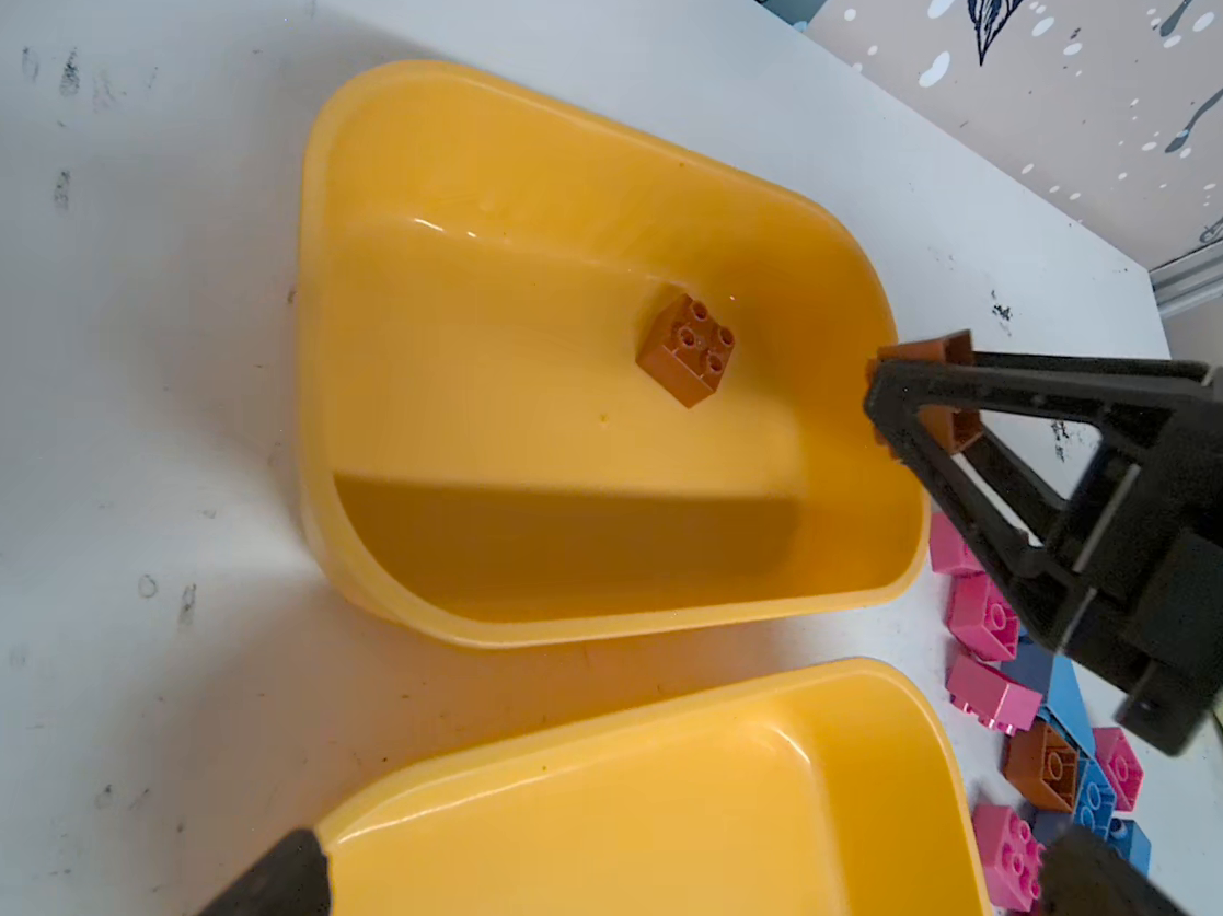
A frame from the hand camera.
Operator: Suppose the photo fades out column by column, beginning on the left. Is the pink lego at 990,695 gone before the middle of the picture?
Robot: no
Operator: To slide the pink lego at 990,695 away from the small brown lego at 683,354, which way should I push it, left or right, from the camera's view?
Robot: right
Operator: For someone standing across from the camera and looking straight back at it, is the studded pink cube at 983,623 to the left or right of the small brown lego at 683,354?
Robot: left
